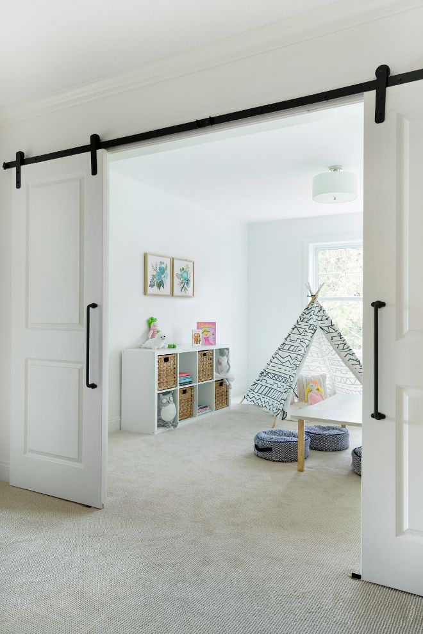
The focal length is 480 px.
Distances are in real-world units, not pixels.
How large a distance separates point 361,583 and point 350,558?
0.22m

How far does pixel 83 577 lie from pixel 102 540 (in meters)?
0.33

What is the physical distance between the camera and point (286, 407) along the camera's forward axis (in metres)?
3.99

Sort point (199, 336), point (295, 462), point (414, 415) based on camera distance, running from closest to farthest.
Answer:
point (414, 415)
point (295, 462)
point (199, 336)

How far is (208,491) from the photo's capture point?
317cm

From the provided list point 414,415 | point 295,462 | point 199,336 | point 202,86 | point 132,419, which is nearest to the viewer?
point 414,415

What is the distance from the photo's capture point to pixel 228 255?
271 inches

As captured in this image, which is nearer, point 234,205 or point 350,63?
point 350,63

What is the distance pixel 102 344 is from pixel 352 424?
1.81 m

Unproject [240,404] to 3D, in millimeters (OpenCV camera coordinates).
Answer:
(376, 1154, 6395)

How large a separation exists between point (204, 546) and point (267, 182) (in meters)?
3.78

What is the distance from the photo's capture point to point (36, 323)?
310 cm

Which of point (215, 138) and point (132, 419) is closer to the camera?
point (215, 138)

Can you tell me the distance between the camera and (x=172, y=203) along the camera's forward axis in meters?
5.69

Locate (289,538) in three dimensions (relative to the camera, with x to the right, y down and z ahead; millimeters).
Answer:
(402, 1146, 2502)

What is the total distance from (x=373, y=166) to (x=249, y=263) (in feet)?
17.4

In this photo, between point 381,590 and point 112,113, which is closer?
point 381,590

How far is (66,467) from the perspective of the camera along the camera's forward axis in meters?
2.96

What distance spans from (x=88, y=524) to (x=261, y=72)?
2.52m

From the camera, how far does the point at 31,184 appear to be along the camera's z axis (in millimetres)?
3121

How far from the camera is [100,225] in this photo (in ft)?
9.25

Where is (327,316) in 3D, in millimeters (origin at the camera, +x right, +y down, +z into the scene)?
(1005, -3, 4188)

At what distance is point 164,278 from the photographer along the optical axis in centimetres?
554
